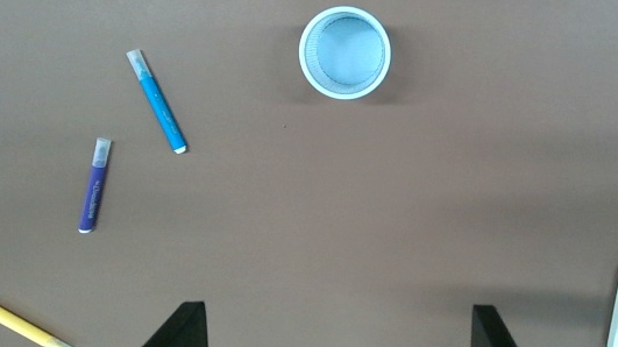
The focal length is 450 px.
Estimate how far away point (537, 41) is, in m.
0.53
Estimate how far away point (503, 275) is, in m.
0.60
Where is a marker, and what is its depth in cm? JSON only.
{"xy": [155, 97], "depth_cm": 54.3}
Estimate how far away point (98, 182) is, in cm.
57.0
